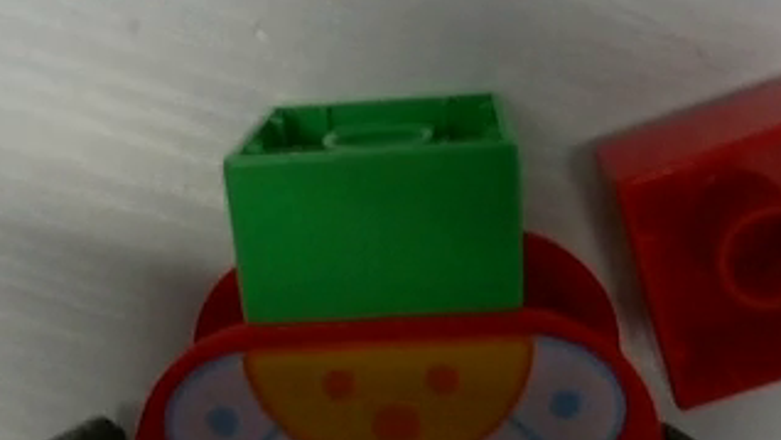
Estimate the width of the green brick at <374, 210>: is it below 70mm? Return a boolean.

True

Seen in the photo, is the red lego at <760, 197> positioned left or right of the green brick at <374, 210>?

right

